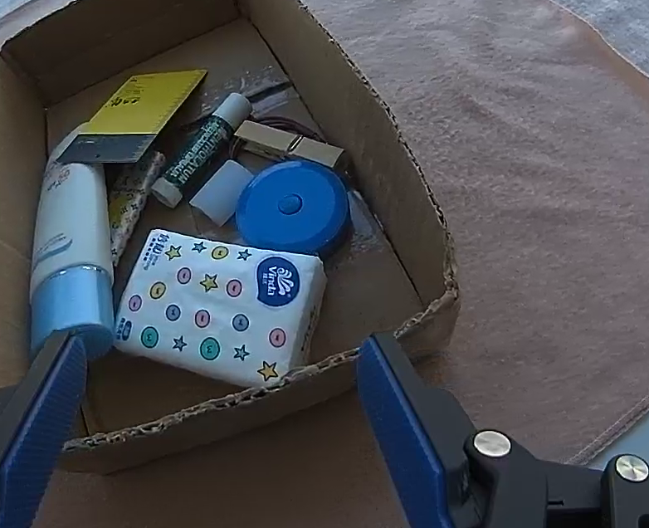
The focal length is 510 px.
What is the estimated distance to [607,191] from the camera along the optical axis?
0.740ft

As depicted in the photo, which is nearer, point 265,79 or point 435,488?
point 435,488

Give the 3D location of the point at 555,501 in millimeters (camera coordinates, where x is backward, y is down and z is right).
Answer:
(-75, 41, 41)

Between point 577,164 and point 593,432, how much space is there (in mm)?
127

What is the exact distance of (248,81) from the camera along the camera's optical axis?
0.908ft

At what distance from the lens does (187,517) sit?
187mm

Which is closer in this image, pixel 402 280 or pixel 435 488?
pixel 435 488

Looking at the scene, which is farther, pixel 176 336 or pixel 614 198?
pixel 614 198

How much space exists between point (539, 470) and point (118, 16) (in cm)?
31.9

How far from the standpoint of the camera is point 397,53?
0.924ft

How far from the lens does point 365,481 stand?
0.188 meters

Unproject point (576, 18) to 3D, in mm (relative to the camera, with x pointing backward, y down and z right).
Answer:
(-273, -146, 169)

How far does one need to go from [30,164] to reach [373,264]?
0.641 feet

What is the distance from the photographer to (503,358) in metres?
0.201

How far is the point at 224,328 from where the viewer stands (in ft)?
0.602

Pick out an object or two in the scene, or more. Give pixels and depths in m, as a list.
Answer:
- tissue pack [222,304]: 0.186 m
- wooden clip [292,146]: 0.237 m
- glue stick [205,150]: 0.246 m
- blue round case [292,208]: 0.218 m

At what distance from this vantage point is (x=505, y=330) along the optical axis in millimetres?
206

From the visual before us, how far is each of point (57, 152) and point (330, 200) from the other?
151 mm
